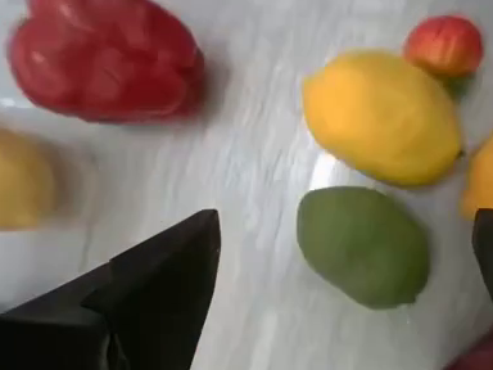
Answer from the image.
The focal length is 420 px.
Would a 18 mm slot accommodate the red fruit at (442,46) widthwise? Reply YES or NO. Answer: NO
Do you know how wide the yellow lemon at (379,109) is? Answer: Around 66 mm
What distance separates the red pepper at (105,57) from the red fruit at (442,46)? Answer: Around 141 mm
